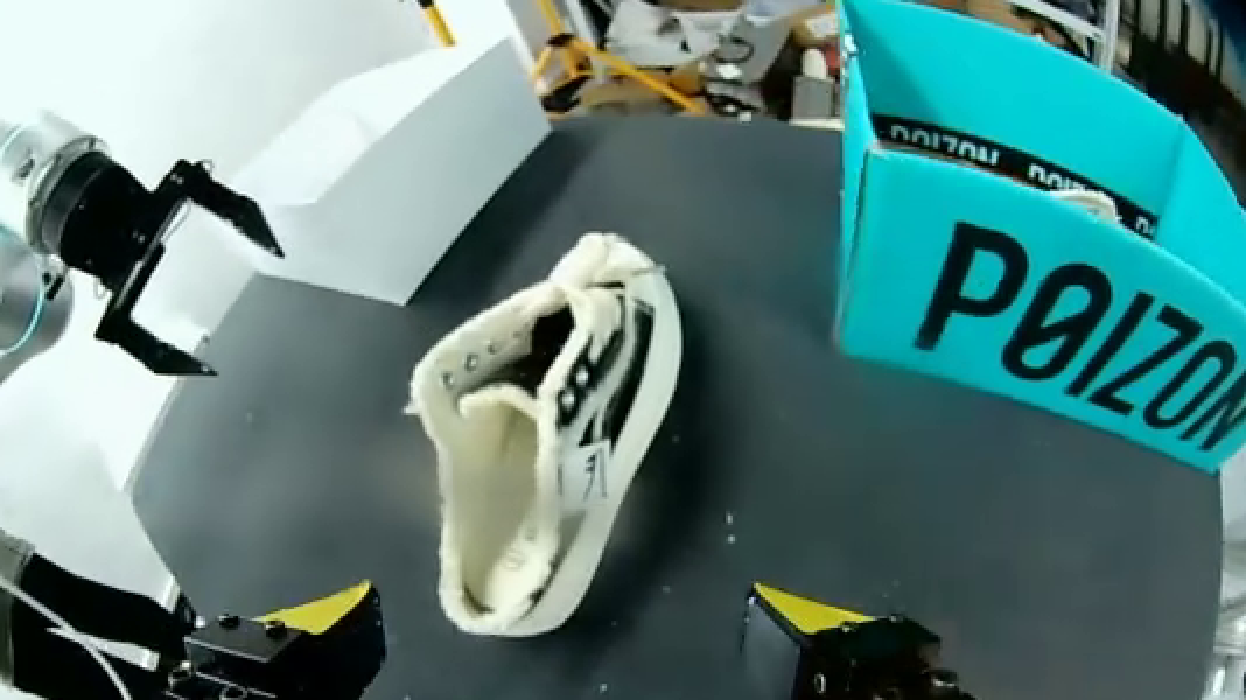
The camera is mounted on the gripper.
Does the shoe at pixel (542, 400) measure wider than 0.082 m across?
Yes

Please estimate how far the teal shoebox at pixel (976, 267) lies from the shoe at pixel (542, 400). In meters, please. Leave out the unit.
0.223

